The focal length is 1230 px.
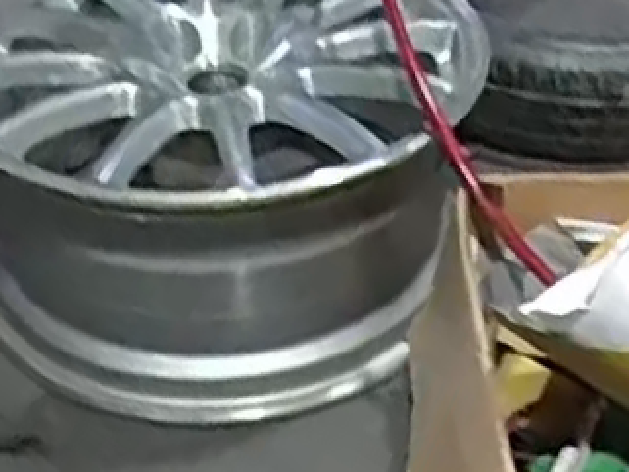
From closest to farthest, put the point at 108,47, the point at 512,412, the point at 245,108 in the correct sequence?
1. the point at 512,412
2. the point at 245,108
3. the point at 108,47

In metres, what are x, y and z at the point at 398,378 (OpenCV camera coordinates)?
(0.074, 0.126, 1.087)

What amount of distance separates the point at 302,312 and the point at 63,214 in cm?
22.8

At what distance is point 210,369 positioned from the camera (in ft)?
3.585

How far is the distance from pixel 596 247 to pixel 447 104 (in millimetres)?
179

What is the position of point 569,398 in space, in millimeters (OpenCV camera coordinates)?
(188, 120, 898)

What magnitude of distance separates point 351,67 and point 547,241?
0.778 feet

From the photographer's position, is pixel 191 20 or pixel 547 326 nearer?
pixel 547 326

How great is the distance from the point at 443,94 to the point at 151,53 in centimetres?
29.7

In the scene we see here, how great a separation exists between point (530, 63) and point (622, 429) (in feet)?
1.744

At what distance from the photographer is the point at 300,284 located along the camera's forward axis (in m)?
1.116

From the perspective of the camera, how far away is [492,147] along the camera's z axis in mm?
1350

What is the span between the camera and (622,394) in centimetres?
77.1

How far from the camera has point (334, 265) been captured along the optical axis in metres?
1.119

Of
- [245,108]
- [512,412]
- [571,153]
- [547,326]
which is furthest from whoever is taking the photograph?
[571,153]

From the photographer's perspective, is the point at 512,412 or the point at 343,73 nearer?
the point at 512,412

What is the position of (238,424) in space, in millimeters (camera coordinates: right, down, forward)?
(-67, 165, 1090)

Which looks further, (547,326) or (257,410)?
(257,410)

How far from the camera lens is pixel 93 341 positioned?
3.626ft

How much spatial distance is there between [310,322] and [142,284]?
0.162 m

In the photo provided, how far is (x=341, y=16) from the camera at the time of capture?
4.031ft

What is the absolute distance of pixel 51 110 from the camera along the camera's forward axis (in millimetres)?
1047

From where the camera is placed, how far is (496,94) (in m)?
1.301
